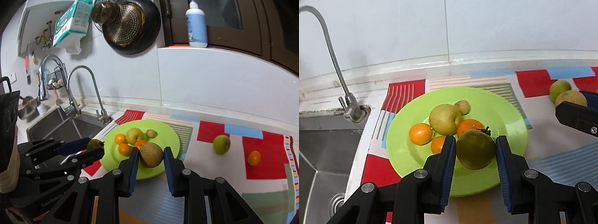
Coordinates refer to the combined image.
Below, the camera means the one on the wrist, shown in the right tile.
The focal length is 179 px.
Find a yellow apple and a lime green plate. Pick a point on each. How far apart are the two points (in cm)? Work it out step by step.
Yellow apple: at (444, 118), depth ≈ 25.5 cm
Lime green plate: at (509, 124), depth ≈ 28.4 cm
Difference in the image plane ≈ 10.2 cm
Depth difference = 28.4 − 25.5 = 2.9 cm
Straight-line distance = √(difference in the image plane² + depth difference²) = √(10.2² + 2.9²) = 10.6 cm
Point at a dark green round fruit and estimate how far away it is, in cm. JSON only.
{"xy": [475, 149], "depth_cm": 11.3}
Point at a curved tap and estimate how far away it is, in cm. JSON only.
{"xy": [330, 48], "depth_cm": 23.5}
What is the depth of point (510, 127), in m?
0.28
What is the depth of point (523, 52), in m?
0.42
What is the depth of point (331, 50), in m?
0.24
